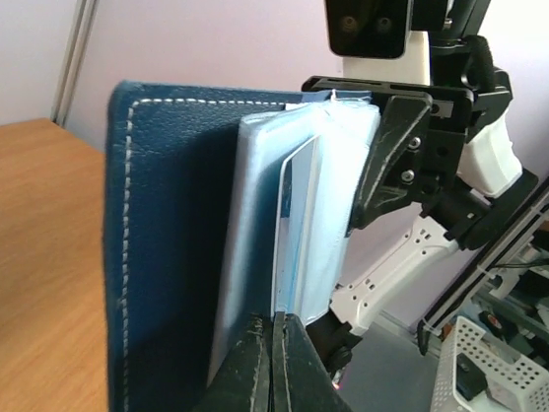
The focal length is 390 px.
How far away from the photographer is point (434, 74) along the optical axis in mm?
295

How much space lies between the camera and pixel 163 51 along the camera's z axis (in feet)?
2.69

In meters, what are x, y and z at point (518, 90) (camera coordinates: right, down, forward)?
(0.429, -0.203, 0.673)

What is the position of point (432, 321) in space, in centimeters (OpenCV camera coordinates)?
(34.9, 25.6, 85.9)

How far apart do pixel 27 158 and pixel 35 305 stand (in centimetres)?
37.2

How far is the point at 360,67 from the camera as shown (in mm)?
227

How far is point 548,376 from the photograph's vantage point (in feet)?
2.66

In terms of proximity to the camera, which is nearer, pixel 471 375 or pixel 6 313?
pixel 6 313

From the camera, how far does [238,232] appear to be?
85 mm

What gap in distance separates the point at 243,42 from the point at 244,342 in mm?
784

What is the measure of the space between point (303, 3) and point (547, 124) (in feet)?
1.62

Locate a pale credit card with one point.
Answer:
[295, 223]

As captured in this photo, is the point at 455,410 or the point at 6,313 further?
the point at 455,410

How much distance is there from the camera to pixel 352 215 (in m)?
0.17

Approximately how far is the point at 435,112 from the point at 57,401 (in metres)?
0.49

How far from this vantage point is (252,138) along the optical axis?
3.12 inches

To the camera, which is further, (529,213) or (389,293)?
(529,213)

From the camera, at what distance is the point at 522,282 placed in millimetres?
1240
